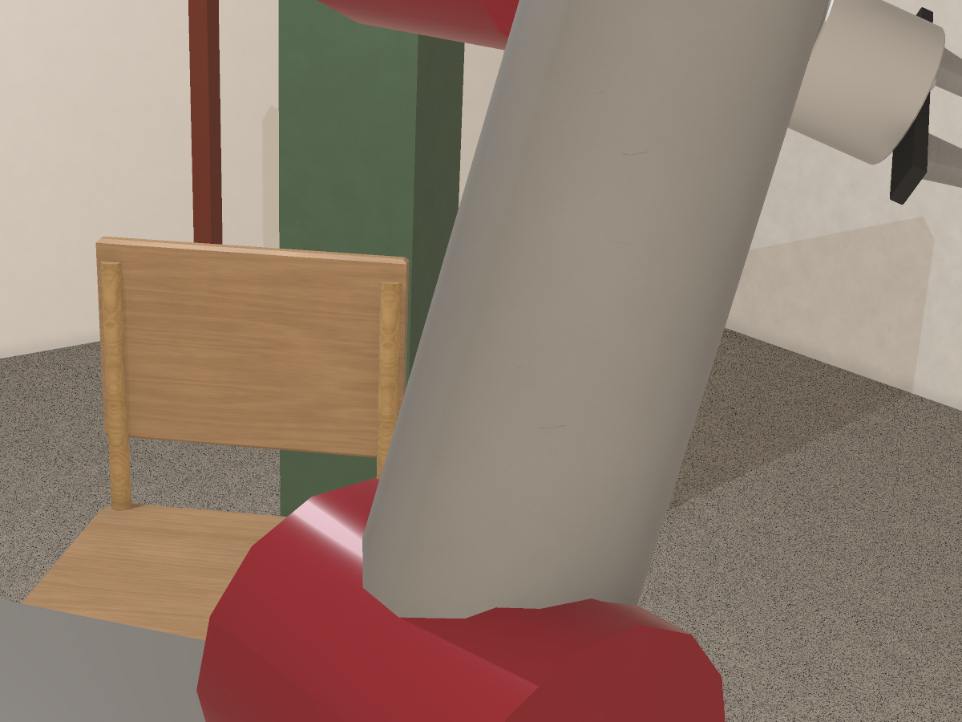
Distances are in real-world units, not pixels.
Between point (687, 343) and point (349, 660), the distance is 12.5 centimetres.
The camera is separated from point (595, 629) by 38.1 centimetres.
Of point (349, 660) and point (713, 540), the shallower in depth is point (349, 660).
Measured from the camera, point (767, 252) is 438.1 centimetres away.
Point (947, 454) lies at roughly 364.2 centimetres from the camera.
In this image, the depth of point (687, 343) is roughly 39.3 centimetres.
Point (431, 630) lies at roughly 39.1 centimetres from the camera.
